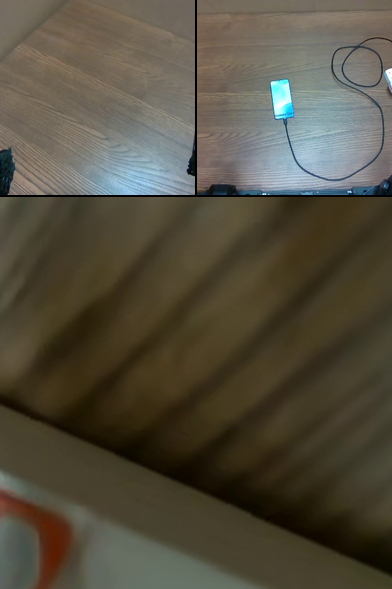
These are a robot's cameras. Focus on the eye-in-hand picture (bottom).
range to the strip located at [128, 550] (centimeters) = 10.5
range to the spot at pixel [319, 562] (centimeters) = 12.0
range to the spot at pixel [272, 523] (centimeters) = 12.6
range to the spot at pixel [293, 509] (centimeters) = 12.5
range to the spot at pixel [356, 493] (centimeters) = 12.3
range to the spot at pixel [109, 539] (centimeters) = 10.5
